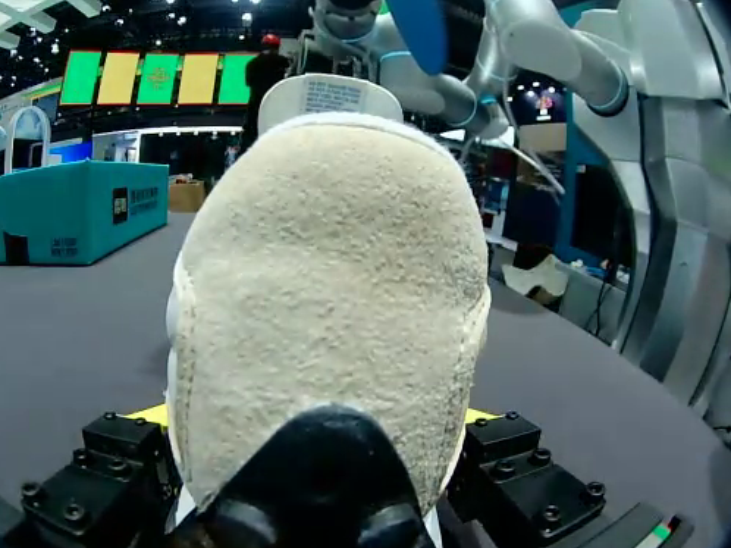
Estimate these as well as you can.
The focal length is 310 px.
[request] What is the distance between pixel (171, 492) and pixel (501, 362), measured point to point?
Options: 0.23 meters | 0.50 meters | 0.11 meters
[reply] 0.23 meters
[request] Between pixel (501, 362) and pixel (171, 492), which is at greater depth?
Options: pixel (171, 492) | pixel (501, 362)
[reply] pixel (501, 362)
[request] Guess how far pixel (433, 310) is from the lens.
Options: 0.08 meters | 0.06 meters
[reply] 0.06 meters
